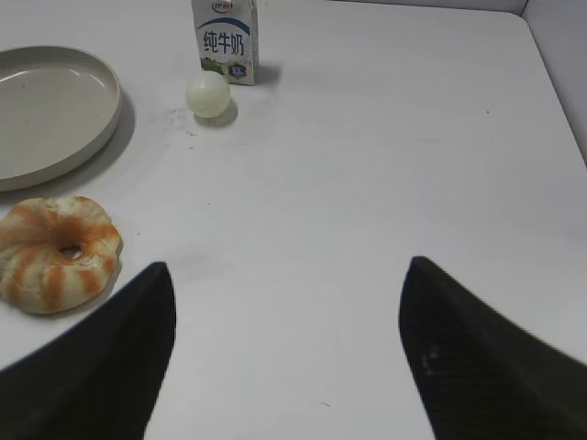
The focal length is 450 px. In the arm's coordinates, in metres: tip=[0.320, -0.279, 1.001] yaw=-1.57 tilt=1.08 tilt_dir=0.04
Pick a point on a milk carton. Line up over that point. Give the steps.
Milk carton: pixel (227, 38)
Going straight down, the gripper lands: below the picture
Offset right in the picture ≈ -0.070 m
Offset up in the picture ≈ 0.363 m
Picture right, in the arm's axes = (cos(yaw), sin(yaw)) = (cos(-1.57), sin(-1.57)) = (0.001, -1.000)
Picture up, in the arm's axes = (-sin(yaw), cos(yaw)) = (1.000, 0.001)
Move = offset right · picture right + offset up · picture up = -0.070 · (0.001, -1.000) + 0.363 · (1.000, 0.001) = (0.363, 0.070) m
Target = tip + move = (0.320, -0.279) + (0.363, 0.070) = (0.683, -0.209) m
Distance to move = √(0.363² + 0.070²) = 0.370 m
Lined up already (within 0.02 m)? 0.370 ≥ 0.02, so no
